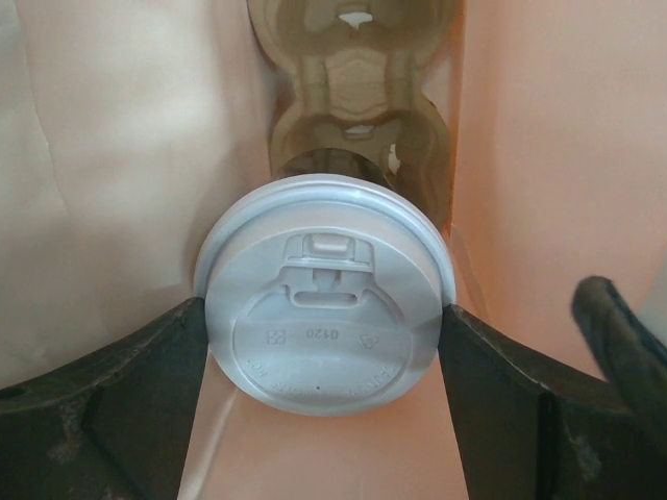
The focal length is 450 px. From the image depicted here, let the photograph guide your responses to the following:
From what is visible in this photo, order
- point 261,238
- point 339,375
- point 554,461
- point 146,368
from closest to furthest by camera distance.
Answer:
1. point 554,461
2. point 146,368
3. point 261,238
4. point 339,375

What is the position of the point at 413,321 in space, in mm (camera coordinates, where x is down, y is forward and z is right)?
(22, 137, 24)

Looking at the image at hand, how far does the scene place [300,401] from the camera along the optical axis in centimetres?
15.3

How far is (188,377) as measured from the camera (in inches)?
4.84

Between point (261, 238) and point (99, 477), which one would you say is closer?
point (99, 477)

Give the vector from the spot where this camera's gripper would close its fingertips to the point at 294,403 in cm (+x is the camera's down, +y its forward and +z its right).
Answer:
(3.3, 0.4, -1.0)

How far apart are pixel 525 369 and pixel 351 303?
61 mm

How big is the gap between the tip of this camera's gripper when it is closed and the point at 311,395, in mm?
30

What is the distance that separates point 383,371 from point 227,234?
0.218 ft

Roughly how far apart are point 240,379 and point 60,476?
0.276 ft

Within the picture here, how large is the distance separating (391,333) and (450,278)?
2.5 centimetres

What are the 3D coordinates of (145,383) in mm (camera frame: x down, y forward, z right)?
(28, 95, -40)

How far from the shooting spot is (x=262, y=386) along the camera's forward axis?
15.0 cm

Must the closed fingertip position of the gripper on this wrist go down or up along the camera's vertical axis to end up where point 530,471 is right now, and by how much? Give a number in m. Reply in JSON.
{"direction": "down", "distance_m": 0.019}

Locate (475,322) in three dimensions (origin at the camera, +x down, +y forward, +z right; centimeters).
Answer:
(1.9, 12.0, 3.8)

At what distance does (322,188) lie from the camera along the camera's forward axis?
0.133 m

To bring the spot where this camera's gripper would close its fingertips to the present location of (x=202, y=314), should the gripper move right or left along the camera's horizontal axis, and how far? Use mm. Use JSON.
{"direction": "left", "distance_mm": 36}

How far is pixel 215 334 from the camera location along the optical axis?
0.141 metres

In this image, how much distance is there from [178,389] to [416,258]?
2.90 inches

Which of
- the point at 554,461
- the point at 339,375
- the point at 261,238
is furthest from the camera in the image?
the point at 339,375

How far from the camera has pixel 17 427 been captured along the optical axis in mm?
56

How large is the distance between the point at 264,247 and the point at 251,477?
0.090 metres

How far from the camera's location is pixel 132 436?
89 mm

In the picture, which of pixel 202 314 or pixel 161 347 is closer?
pixel 161 347

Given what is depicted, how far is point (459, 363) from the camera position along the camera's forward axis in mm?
121

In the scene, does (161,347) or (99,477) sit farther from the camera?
(161,347)

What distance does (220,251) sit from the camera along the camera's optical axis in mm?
138
